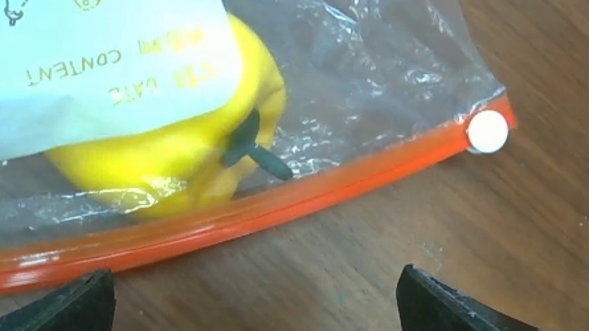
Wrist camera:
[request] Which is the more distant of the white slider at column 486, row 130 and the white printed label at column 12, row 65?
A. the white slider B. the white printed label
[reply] A
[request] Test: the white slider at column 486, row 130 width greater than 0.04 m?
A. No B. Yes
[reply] A
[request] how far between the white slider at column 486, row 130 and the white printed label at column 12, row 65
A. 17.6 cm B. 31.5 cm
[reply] A
